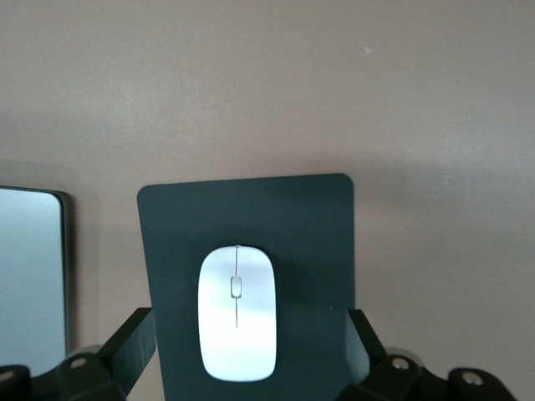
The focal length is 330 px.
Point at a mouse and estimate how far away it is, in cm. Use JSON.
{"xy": [236, 277], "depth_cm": 24.0}
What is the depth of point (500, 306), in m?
0.261
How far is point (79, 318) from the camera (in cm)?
26.4
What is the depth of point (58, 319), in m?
0.253
